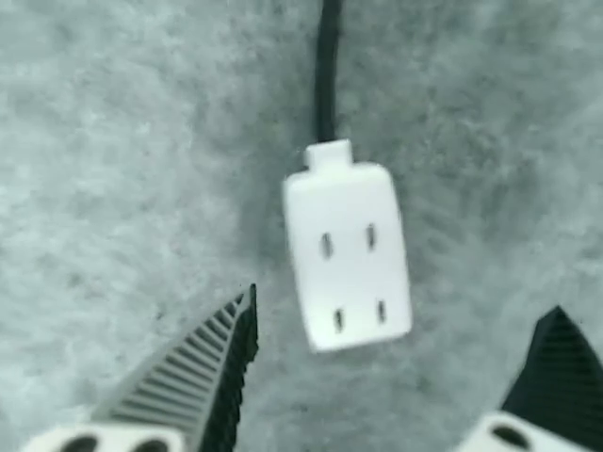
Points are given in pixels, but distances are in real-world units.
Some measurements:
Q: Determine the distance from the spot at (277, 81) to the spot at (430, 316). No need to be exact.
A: 90 mm
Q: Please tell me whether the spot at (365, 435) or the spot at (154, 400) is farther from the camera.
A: The spot at (365, 435)
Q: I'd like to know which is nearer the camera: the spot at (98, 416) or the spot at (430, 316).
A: The spot at (98, 416)
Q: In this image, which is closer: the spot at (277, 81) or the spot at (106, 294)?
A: The spot at (277, 81)
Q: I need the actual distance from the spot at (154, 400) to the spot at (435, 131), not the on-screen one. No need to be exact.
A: 98 mm
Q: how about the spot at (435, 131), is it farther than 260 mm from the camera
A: Nope
